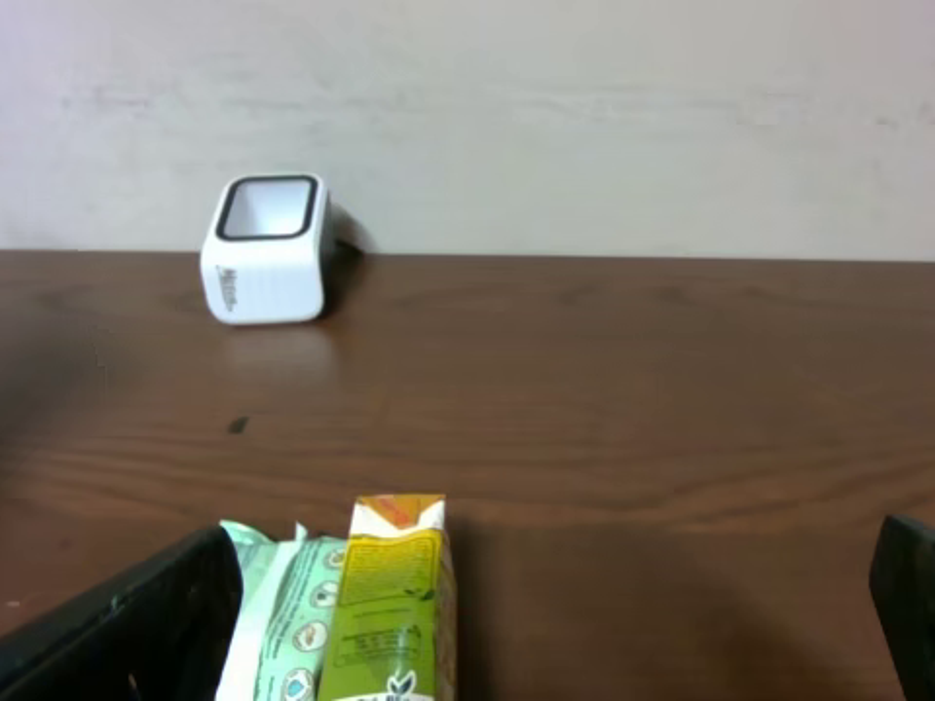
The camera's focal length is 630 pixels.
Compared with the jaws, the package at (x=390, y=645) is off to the left.
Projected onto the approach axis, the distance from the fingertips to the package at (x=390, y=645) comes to 6.9cm.
